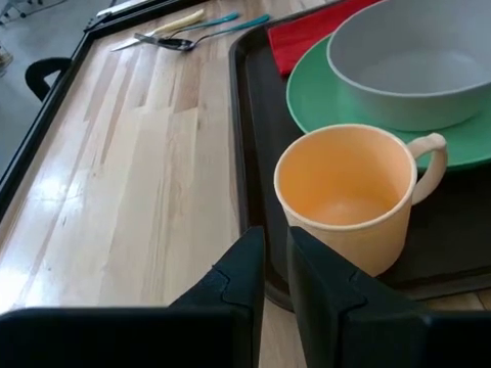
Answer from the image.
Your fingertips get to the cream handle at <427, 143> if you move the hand 10.4 cm right, 0.9 cm up and 11.4 cm forward.
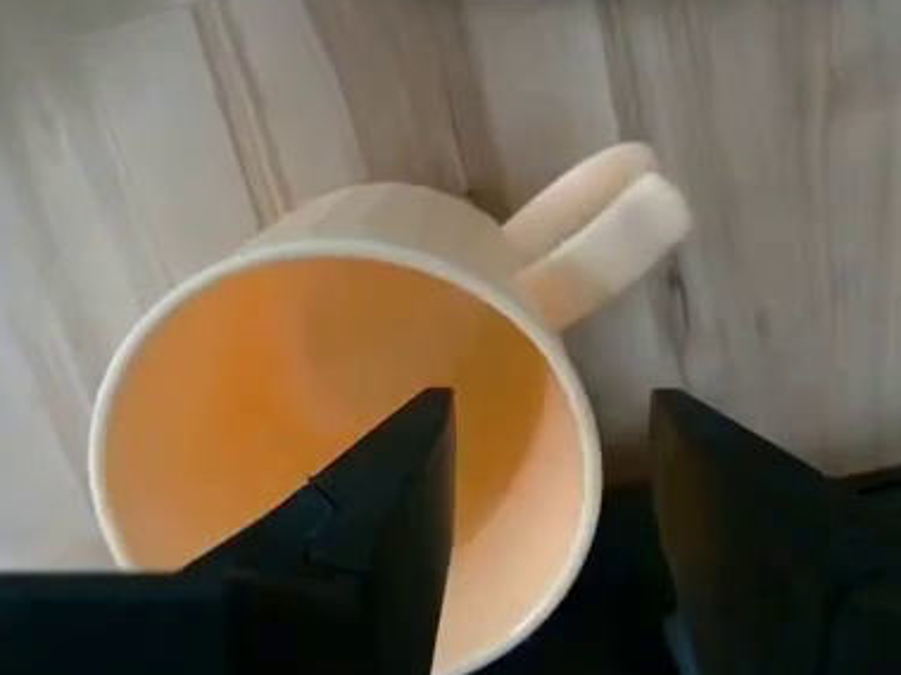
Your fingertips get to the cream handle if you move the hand 0.9 cm right, 2.3 cm up and 3.1 cm forward.
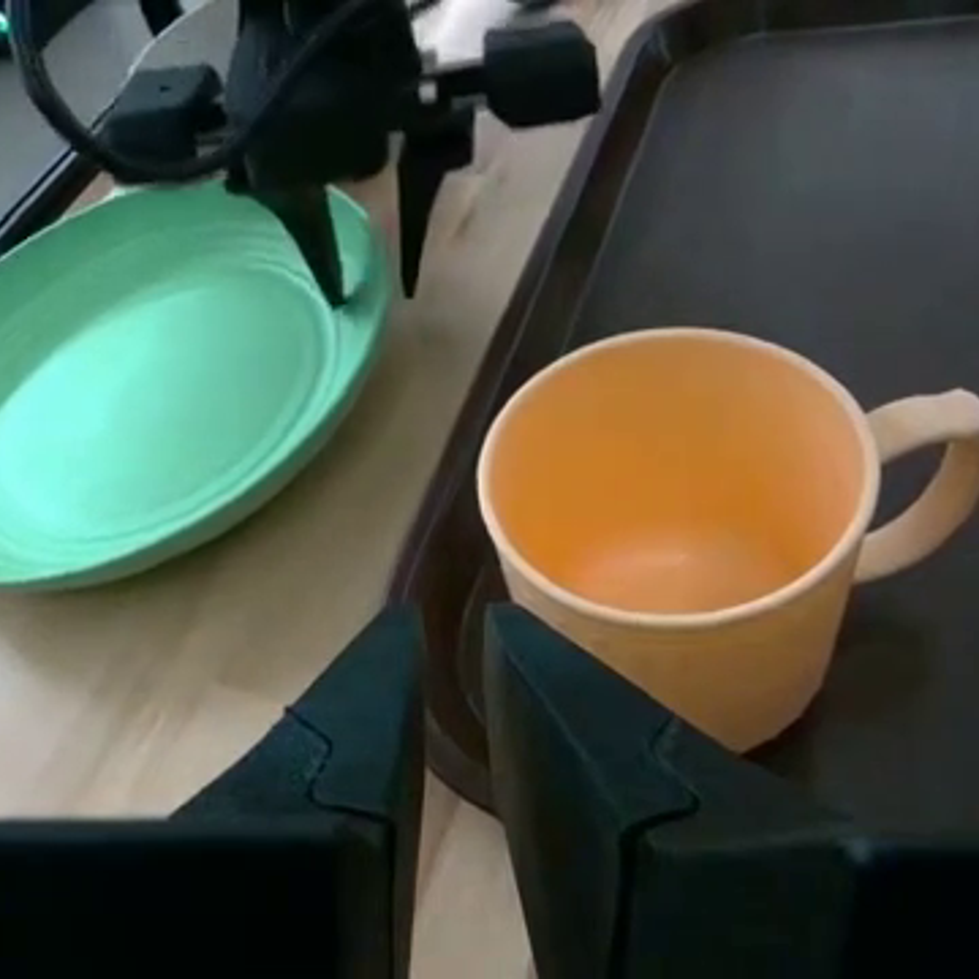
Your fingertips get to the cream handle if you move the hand 11.7 cm right, 0.3 cm up and 10.2 cm forward.
